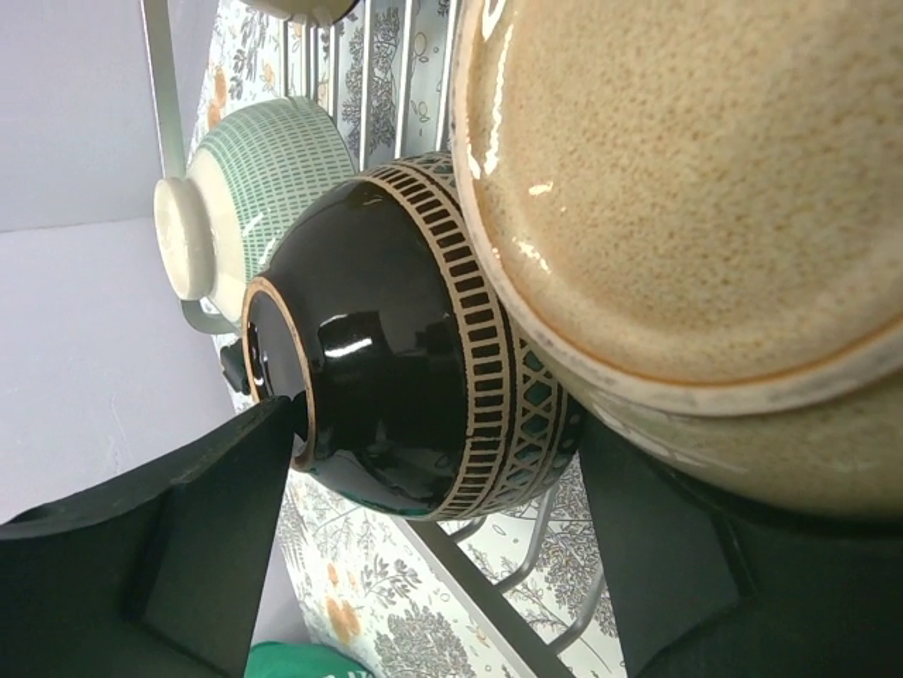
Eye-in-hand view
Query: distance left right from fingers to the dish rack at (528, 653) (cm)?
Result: 2.6 right
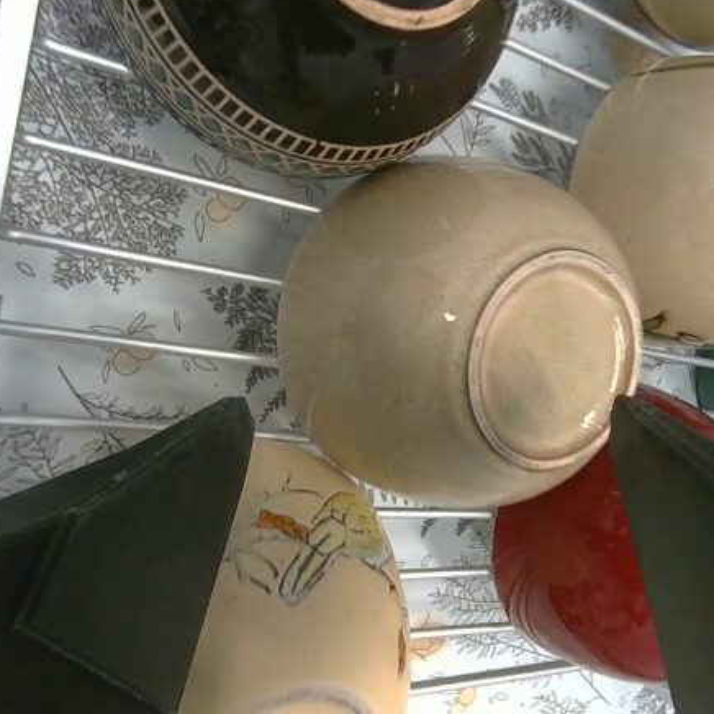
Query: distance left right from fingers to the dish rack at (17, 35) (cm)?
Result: 8.6 left
